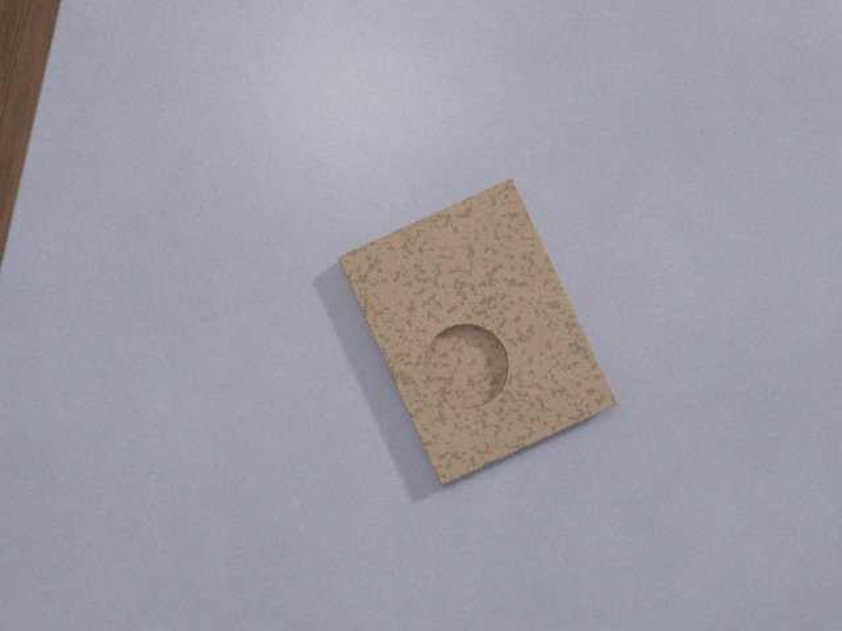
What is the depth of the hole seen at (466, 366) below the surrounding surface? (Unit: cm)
0.6
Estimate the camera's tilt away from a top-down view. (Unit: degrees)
3
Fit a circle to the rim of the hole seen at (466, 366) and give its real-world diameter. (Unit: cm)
3.4
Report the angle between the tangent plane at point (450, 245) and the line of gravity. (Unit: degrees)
90
